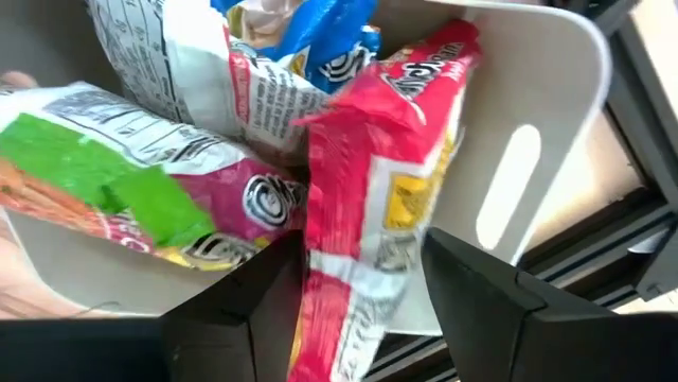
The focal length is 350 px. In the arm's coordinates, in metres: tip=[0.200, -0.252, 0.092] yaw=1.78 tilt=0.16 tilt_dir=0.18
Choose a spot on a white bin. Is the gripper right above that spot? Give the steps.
White bin: pixel (537, 88)
Spot straight below the gripper: (371, 247)
Offset right in the image ≈ 0.056 m
Offset up in the image ≈ 0.042 m
Image right, in the arm's axes = (cos(yaw), sin(yaw)) = (cos(1.78), sin(1.78)) = (-0.208, 0.978)
Image up, in the arm's axes = (-sin(yaw), cos(yaw)) = (-0.978, -0.208)
Move = offset right × image right + offset up × image up = 0.056 × (-0.208, 0.978) + 0.042 × (-0.978, -0.208) = (-0.053, 0.046) m
Goal = tip + move = (0.200, -0.252) + (-0.053, 0.046) = (0.147, -0.206) m
Length of the move = √((-0.053)² + 0.046²) = 0.070 m
Lined up (within 0.02 m)? 0.070 ≥ 0.02, so no
